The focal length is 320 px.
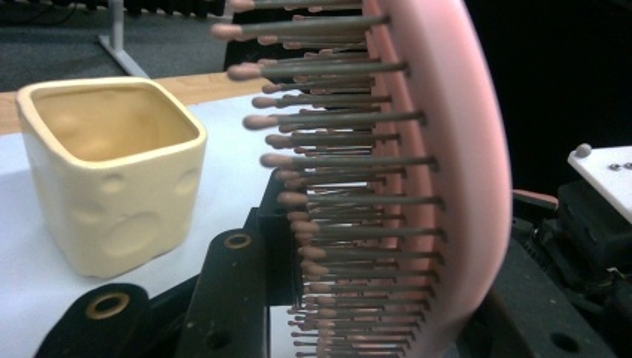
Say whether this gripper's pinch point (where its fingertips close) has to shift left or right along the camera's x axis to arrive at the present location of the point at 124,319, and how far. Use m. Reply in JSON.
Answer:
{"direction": "left", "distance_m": 0.042}

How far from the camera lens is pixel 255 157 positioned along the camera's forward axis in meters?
0.39

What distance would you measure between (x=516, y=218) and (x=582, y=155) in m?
0.06

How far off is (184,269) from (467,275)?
244 millimetres

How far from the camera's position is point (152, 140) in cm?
25.2

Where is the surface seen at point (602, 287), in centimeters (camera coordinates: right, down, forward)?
(15.2, 5.7, 17.1)

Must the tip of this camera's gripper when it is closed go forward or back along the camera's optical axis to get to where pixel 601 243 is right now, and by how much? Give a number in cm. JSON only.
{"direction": "forward", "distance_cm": 5.1}

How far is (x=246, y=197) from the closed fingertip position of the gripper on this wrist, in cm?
23.8

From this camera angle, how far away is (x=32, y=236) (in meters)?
0.23

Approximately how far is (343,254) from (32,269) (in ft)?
0.82

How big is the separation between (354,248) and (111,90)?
0.22 m

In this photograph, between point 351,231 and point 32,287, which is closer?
point 351,231

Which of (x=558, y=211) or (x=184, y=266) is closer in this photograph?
(x=558, y=211)

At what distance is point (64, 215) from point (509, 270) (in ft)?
0.72

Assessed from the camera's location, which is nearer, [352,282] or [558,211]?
[352,282]

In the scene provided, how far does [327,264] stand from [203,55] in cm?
206.2

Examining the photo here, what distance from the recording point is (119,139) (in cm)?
24.4

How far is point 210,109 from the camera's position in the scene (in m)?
0.43

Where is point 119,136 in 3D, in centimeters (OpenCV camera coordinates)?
(-14.8, -3.3, 24.3)

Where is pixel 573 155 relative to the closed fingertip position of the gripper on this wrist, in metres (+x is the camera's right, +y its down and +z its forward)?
(0.133, -0.021, 0.065)

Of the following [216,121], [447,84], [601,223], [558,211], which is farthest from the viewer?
[216,121]

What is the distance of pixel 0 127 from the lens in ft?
1.02

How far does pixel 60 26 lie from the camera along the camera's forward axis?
155.3 cm

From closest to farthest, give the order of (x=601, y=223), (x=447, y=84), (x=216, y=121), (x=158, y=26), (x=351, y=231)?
(x=447, y=84) < (x=351, y=231) < (x=601, y=223) < (x=216, y=121) < (x=158, y=26)

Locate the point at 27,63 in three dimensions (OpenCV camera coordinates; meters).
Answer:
(-1.151, -0.464, 1.283)

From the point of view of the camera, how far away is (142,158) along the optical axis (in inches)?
6.88

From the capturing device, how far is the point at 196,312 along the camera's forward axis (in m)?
0.06
